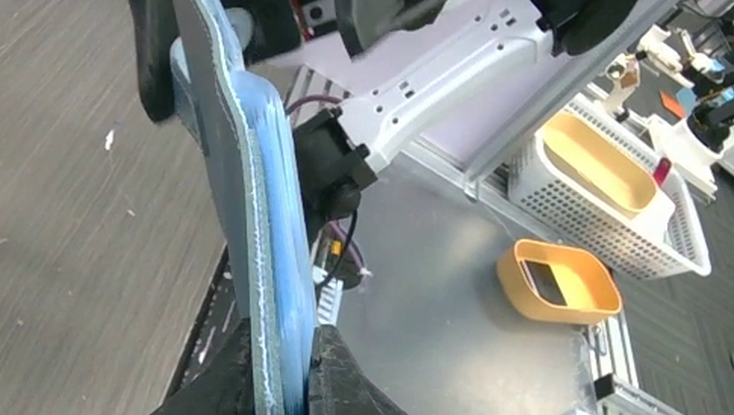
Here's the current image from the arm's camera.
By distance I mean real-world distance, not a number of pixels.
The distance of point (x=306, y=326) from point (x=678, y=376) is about 3.015 metres.
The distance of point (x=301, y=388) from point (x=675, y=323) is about 3.273 metres.
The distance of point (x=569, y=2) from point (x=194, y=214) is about 0.390 metres.
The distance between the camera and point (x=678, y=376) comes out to 2.767 metres.
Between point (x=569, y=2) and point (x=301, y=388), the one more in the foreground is point (x=301, y=388).
